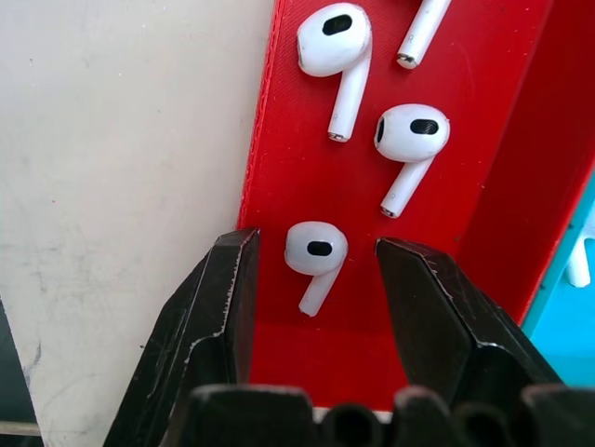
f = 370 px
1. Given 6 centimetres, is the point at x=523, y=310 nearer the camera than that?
No.
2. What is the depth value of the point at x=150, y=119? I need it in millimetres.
~96 millimetres.
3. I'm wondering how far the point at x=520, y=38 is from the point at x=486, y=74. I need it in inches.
~0.5 inches.
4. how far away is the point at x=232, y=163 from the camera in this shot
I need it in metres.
~0.101 metres.
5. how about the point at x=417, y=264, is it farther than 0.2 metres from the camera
No.
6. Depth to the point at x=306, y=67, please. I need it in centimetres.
~8.6 centimetres.
